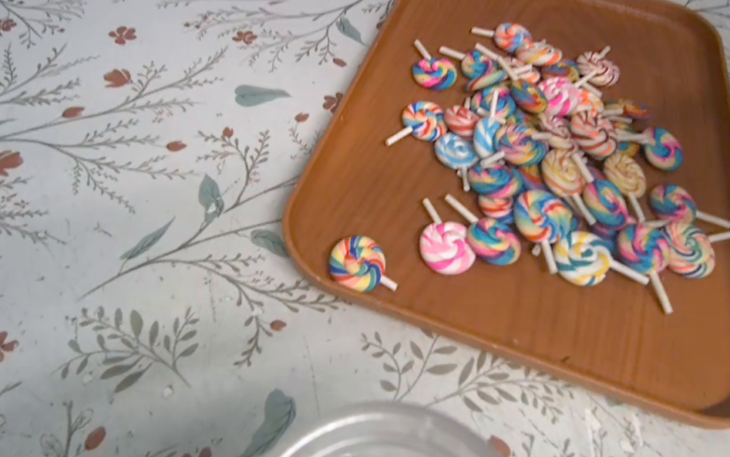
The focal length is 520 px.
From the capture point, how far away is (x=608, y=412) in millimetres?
213

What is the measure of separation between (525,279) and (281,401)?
0.398ft

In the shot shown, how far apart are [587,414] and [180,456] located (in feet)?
0.521

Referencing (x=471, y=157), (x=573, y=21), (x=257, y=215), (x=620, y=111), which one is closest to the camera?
(x=257, y=215)

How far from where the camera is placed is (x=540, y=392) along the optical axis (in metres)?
0.216

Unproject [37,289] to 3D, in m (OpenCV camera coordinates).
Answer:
(-0.138, 0.024, 0.223)

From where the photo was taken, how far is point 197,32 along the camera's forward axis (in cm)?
32.9

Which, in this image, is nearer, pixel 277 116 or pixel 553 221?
pixel 553 221

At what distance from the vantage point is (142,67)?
0.306 metres

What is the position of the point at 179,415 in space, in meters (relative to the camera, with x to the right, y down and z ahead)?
(-0.070, 0.066, 0.200)

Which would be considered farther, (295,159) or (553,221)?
(295,159)

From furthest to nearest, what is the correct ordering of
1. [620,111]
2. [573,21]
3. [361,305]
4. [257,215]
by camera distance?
[573,21], [620,111], [257,215], [361,305]

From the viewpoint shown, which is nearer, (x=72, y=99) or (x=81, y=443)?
(x=81, y=443)

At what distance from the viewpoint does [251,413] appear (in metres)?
0.202

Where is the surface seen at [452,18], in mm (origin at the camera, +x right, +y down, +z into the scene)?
(62, -137, 356)

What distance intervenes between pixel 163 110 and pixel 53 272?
0.102m

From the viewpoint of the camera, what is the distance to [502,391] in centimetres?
21.5

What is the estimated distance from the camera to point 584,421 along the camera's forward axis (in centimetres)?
21.1

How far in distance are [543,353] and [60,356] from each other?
197 millimetres

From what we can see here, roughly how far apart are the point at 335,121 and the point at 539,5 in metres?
0.203

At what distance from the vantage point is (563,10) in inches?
14.80

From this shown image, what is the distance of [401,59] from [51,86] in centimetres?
20.3

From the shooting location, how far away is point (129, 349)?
212 millimetres
